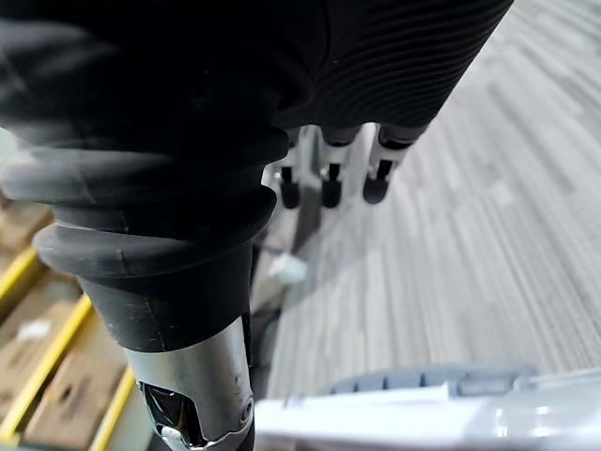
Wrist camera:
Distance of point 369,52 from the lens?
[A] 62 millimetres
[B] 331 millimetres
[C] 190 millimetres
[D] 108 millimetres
[A]
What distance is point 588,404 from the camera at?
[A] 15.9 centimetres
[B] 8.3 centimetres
[B]
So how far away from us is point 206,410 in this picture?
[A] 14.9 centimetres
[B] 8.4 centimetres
[B]
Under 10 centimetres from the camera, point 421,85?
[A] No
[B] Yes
[B]
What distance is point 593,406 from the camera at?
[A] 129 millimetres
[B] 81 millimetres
[B]
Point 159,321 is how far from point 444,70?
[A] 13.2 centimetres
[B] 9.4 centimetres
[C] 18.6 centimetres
[B]
